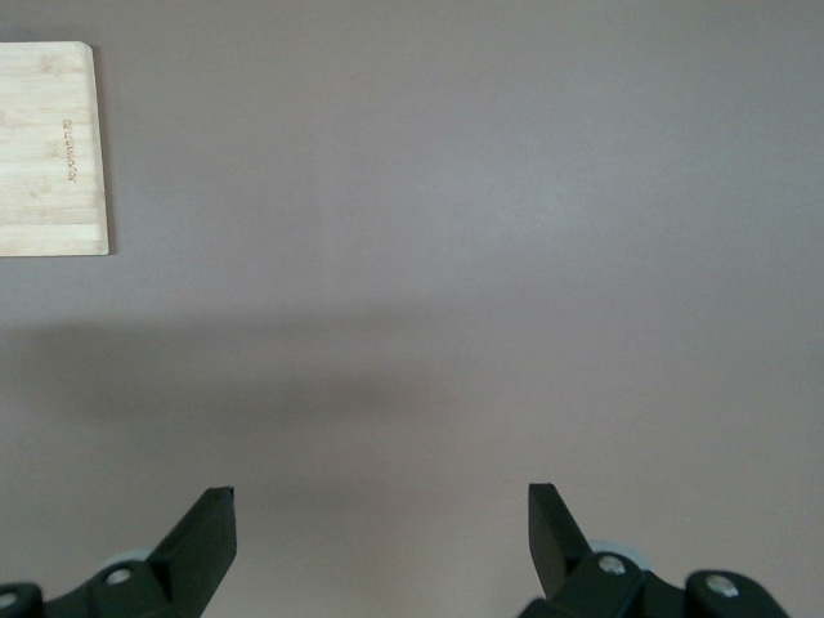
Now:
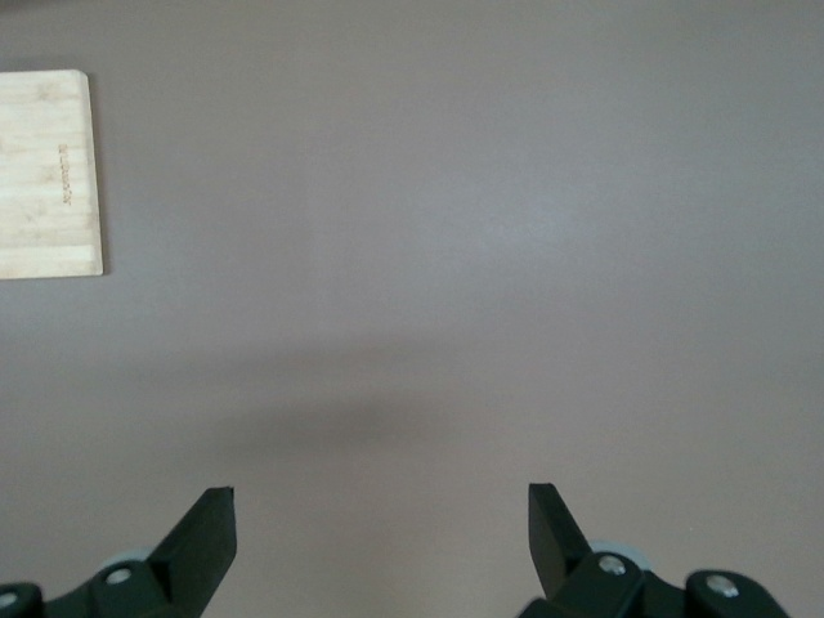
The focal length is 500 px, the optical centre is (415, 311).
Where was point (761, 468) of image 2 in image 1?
[758, 464]
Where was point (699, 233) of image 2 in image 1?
[711, 231]
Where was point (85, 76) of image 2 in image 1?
[90, 49]
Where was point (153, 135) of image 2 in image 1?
[160, 113]
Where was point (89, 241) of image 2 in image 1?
[95, 220]
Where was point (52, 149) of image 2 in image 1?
[56, 125]
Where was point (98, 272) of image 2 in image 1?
[104, 251]
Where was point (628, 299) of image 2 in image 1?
[636, 295]
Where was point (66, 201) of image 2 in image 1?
[71, 178]
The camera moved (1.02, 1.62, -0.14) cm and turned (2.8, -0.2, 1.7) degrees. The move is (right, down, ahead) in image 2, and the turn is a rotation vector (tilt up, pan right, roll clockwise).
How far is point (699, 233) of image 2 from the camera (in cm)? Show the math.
In image 1: (711, 231)
Lens distortion: small
Corrected for the turn = (711, 231) rotated by (-2.8, 0.2, -1.7) degrees = (709, 247)
Parallax in y = 247 - 233 = 14 px
Pixels from centre = 247 - 311 = -64 px
Depth = (focal length * move down - pixels from centre * move ahead) / parallax = (500 * 1.62 - (-64) * (-0.14)) / 14 = (810 - 8.96) / 14 = 801.04 / 14 = 57.2 cm
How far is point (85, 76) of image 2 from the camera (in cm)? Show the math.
In image 1: (90, 49)
Lens distortion: small
Corrected for the turn = (90, 49) rotated by (-2.8, 0.2, -1.7) degrees = (93, 89)
Parallax in y = 89 - 76 = 13 px
Pixels from centre = 89 - 311 = -222 px
Depth = (focal length * move down - pixels from centre * move ahead) / parallax = (500 * 1.62 - (-222) * (-0.14)) / 13 = (810 - 31.08) / 13 = 778.92 / 13 = 59.9 cm
